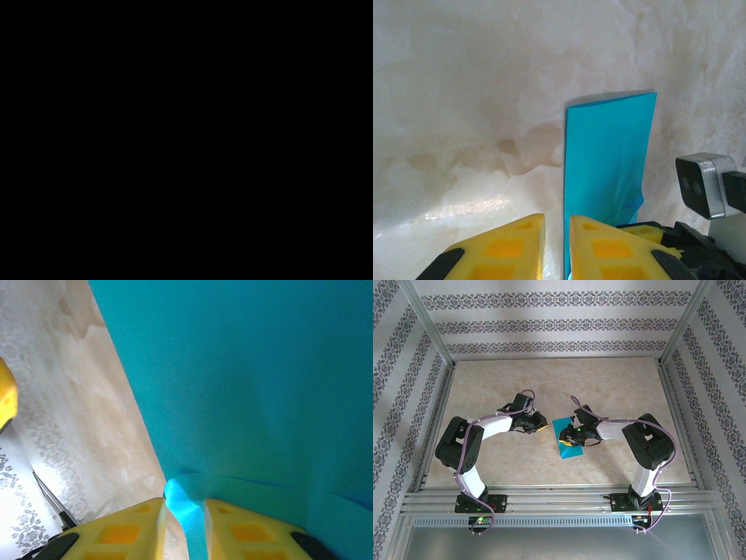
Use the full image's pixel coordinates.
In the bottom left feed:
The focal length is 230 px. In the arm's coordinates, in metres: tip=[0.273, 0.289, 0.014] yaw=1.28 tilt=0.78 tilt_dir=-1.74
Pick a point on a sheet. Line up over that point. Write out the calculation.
Sheet: at (244, 385)
Going straight down, the gripper lands at: (188, 508)
Gap right in the picture ≈ 0.015 m
Gap up in the picture ≈ 0.057 m
Picture right, in the arm's axes = (cos(yaw), sin(yaw)) = (cos(1.28), sin(1.28)) = (0.287, 0.958)
Picture up, in the arm's axes = (-sin(yaw), cos(yaw)) = (-0.958, 0.287)
Move = gap right · picture right + gap up · picture up = 0.015 · (0.287, 0.958) + 0.057 · (-0.958, 0.287) = (-0.050, 0.031) m
New position = tip + move = (0.273, 0.289) + (-0.050, 0.031) = (0.223, 0.320) m
Length of the move = √((-0.050)² + 0.031²) = 0.059 m
Lined up to begin with (within 0.02 m)? 0.059 ≥ 0.02, so no
